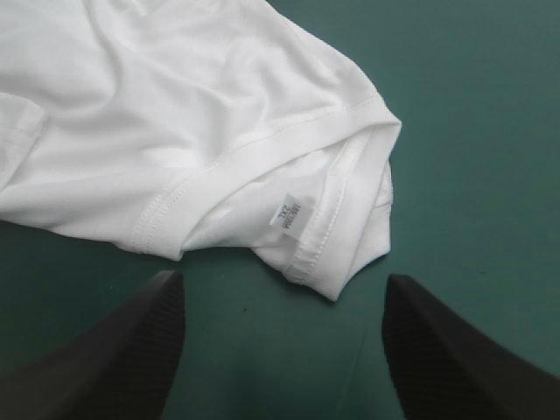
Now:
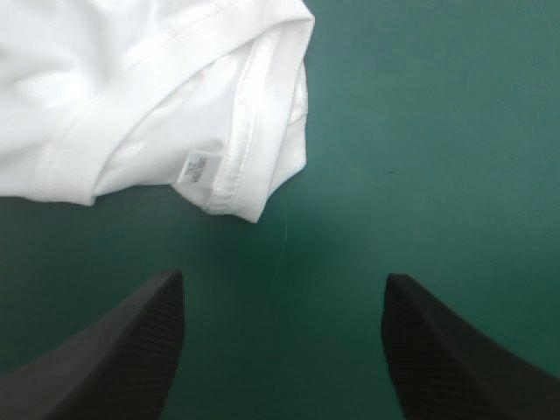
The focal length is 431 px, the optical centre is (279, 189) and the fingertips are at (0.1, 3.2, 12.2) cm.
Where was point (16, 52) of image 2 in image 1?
[151, 124]
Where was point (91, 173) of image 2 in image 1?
[186, 225]
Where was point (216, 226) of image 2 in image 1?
[292, 300]
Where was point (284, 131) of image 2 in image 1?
[370, 211]
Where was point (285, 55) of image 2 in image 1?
[374, 150]
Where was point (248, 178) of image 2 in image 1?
[335, 240]
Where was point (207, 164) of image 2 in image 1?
[299, 212]
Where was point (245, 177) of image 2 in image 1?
[332, 237]
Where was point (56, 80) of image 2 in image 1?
[175, 151]
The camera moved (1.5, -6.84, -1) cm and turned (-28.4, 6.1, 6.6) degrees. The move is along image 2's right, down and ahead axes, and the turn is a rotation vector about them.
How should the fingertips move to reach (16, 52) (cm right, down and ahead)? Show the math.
Match in image 1: (151, 124)
Lens distortion: small
Corrected for the turn = (151, 124) rotated by (28.4, -6.1, -6.6) degrees = (38, -120)
Shift in y = -120 - 52 = -172 px
Pixels from centre = -120 - 189 = -309 px
Depth = (focal length × move down - pixels from centre × move ahead) / shift = (431 × (-6.84) - (-309) × (-1)) / (-172) = (-2948.04 - 309) / (-172) = -3257.04 / (-172) = 18.9 cm
Right of the camera = (x - centre x) × depth / focal length = (16 - 279) × 18.9 / 431 = -11.5 cm
Down from the camera = (y - centre y) × depth / focal length = (52 - 189) × 18.9 / 431 = -6.0 cm
From the fingertips = (right, down, depth) - fingertips = (-11.5, -6.0, 18.9) - (0.1, 3.2, 12.2) = (-11.6, -9.2, 6.7) cm
If I closed now, would that point be between the fingertips? no
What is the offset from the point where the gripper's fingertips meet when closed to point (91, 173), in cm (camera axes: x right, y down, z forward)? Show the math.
Match in image 1: (186, 225)
Lens distortion: small
Corrected for the turn = (186, 225) rotated by (28.4, -6.1, -6.6) degrees = (118, 14)
Shift in y = 14 - 173 = -159 px
Pixels from centre = 14 - 189 = -175 px
Depth = (focal length × move down - pixels from centre × move ahead) / shift = (431 × (-6.84) - (-175) × (-1)) / (-159) = (-2948.04 - 175) / (-159) = -3123.04 / (-159) = 19.6 cm
Right of the camera = (x - centre x) × depth / focal length = (91 - 279) × 19.6 / 431 = -8.5 cm
Down from the camera = (y - centre y) × depth / focal length = (173 - 189) × 19.6 / 431 = -0.7 cm
From the fingertips = (right, down, depth) - fingertips = (-8.5, -0.7, 19.6) - (0.1, 3.2, 12.2) = (-8.6, -3.9, 7.4) cm
If I closed now, would that point be between the fingertips? no
